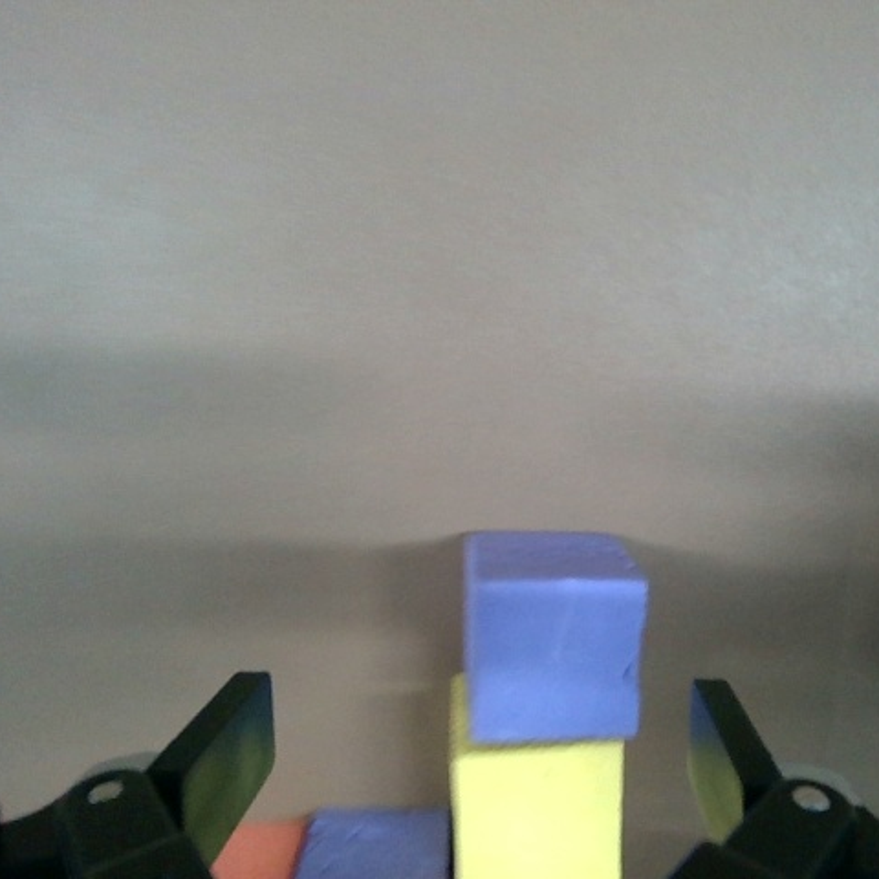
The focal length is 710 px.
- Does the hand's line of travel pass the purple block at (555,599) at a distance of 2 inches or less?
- yes
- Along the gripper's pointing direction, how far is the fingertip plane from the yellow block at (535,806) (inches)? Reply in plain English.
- The along-axis distance from the fingertips to the yellow block at (535,806) works out to 3 inches.
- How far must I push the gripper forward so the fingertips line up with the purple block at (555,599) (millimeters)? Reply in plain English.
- Depth-wise, along the approach, the purple block at (555,599) lies in front of the fingers by 73 millimeters.
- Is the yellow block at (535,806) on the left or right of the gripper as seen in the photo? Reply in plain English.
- The side of the gripper that the yellow block at (535,806) is on is the right.
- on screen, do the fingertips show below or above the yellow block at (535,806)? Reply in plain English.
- In the picture, the fingertips are above the yellow block at (535,806).
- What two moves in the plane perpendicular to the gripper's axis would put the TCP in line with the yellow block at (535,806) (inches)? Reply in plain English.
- The alignment correction needed for the yellow block at (535,806) in the gripper's own frame is 1 inch right and 3 inches down.
